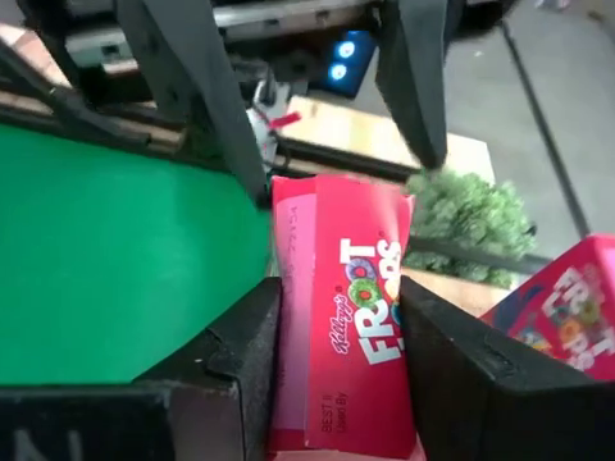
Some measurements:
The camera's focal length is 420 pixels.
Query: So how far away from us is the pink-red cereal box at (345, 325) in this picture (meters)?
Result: Approx. 0.090 meters
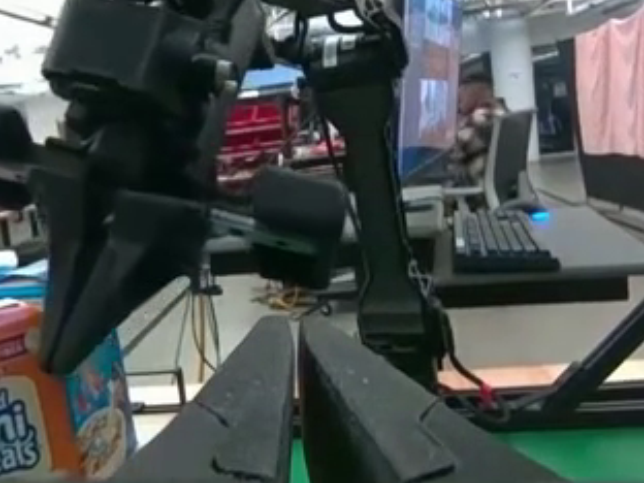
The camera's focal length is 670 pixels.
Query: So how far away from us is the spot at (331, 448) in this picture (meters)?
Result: Approx. 0.082 meters
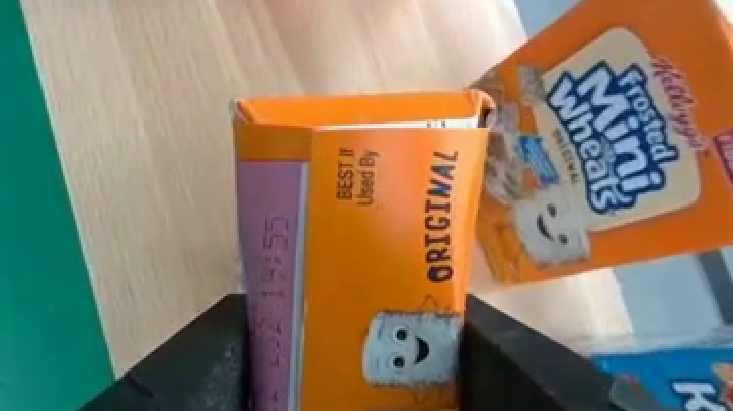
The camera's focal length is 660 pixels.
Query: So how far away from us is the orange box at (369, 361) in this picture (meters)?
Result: Approx. 0.090 meters
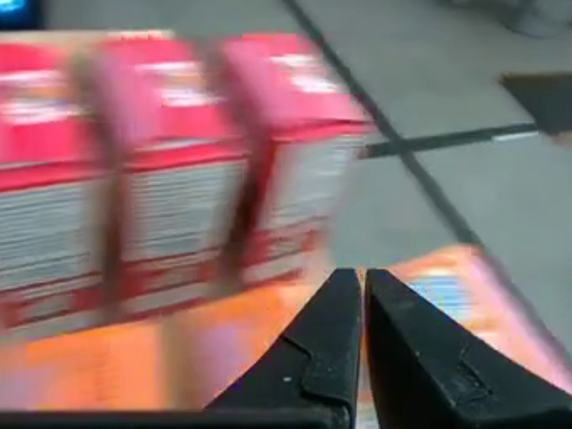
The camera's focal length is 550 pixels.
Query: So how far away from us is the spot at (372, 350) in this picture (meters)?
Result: Approx. 0.093 meters
